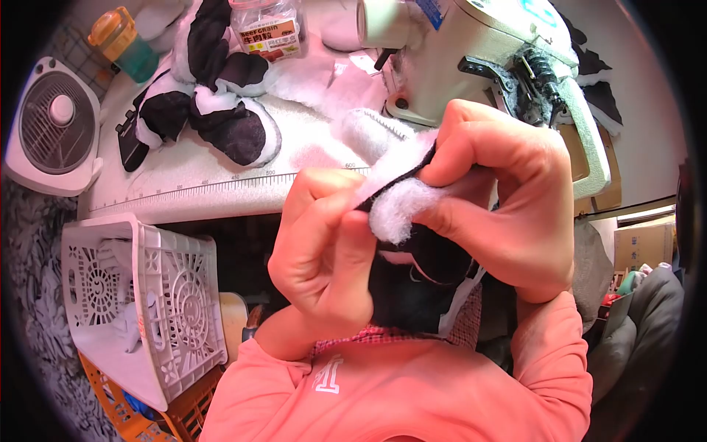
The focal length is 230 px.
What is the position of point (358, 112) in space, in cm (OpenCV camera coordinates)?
(0.8, -9.4, 19.0)

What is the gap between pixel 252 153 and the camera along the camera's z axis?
0.243 metres

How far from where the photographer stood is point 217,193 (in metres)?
0.265

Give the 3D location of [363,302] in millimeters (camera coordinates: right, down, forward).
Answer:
(7, 45, 111)

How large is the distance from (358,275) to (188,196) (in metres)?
0.288

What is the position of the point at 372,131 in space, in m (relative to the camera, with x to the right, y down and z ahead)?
(0.019, -0.071, 0.181)

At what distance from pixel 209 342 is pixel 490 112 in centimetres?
60.2

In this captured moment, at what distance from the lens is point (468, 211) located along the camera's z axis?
0.091 m

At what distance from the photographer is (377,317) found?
0.346 metres

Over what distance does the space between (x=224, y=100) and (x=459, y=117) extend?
270 millimetres

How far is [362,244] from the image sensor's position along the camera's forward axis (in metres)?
0.102

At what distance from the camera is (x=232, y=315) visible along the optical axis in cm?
45.7

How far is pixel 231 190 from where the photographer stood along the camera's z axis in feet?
0.877

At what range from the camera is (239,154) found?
0.793 feet

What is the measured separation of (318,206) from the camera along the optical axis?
10.1 cm
